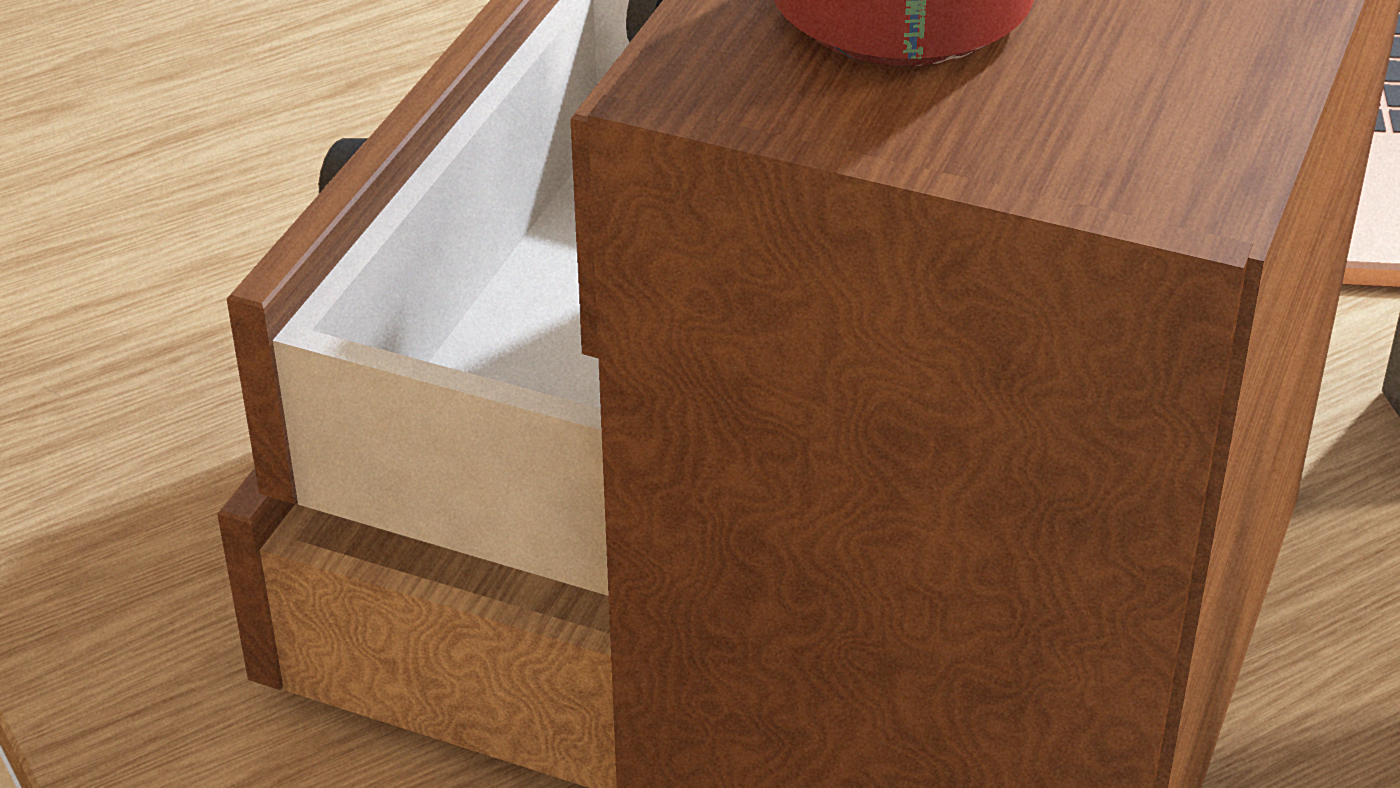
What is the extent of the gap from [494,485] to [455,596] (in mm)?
60

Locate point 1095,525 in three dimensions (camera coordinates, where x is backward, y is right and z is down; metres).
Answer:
(-0.599, 0.096, 0.032)

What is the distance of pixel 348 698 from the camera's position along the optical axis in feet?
2.600

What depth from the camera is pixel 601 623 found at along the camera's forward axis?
2.695 ft

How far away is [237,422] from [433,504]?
0.223m

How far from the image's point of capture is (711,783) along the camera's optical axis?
0.720m

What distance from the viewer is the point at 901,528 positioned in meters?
0.625

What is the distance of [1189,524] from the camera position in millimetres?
587

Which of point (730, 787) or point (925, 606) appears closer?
point (925, 606)

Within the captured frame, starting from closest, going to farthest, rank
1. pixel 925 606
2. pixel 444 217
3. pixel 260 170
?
pixel 925 606 < pixel 444 217 < pixel 260 170

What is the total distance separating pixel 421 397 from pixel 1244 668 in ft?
0.998

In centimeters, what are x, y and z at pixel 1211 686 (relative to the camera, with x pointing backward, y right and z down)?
(-71.1, 14.7, 8.4)

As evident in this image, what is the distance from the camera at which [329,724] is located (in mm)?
805

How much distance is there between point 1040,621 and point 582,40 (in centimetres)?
30.5

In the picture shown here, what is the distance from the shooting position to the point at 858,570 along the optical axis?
641 millimetres

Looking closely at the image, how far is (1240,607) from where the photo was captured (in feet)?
2.439

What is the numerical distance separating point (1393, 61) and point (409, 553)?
19.69 inches

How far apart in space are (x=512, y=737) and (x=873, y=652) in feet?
0.522

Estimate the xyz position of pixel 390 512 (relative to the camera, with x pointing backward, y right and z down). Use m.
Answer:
(-0.726, -0.091, 0.035)

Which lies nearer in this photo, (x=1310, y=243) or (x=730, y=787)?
(x=1310, y=243)

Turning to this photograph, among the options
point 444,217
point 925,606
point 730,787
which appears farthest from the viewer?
point 444,217

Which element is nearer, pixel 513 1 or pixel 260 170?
pixel 513 1

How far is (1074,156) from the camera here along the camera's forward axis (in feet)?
1.862
